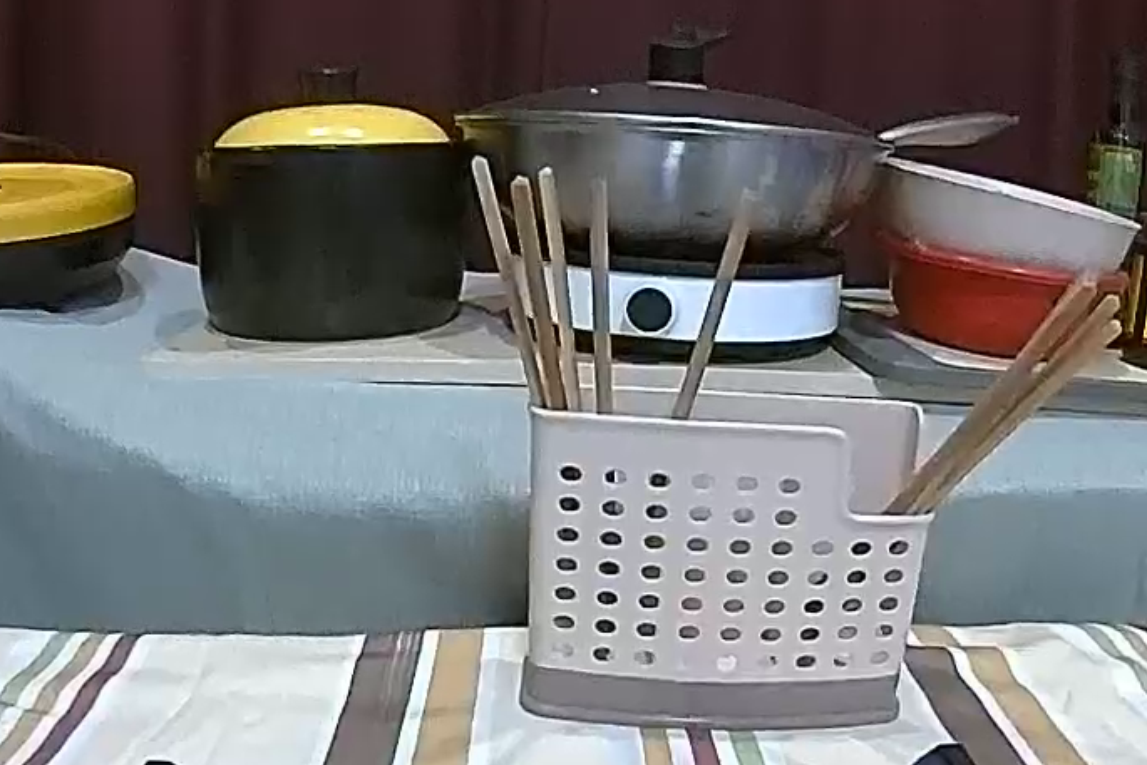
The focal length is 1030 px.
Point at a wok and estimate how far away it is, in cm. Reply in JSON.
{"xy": [682, 149], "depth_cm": 61.2}
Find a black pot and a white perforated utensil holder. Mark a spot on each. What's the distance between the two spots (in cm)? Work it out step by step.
Black pot: at (329, 210), depth ≈ 69.5 cm
White perforated utensil holder: at (719, 573), depth ≈ 45.1 cm
Offset across the image ≈ 33.2 cm
Depth offset = 69.5 − 45.1 = 24.4 cm
Distance = √(offset across the image² + depth offset²) = √(33.2² + 24.4²) = 41.2 cm
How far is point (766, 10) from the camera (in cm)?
101.0
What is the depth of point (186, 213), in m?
1.073
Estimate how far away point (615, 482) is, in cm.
44.3
